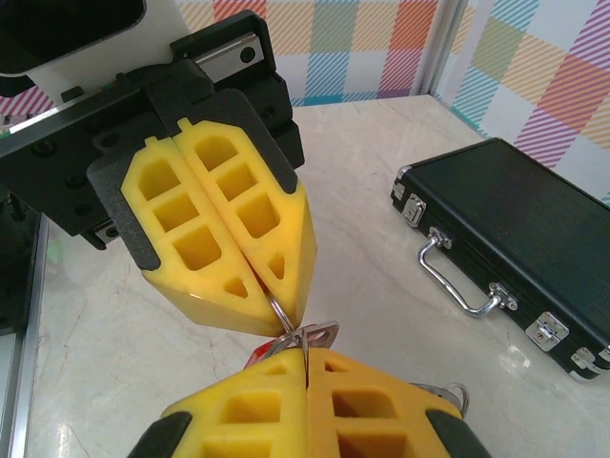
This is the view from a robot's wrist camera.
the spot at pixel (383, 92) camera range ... 0.832 m
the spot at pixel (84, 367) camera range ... 0.332 m
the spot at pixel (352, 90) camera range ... 0.800 m
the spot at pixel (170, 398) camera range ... 0.321 m
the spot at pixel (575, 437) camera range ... 0.330 m
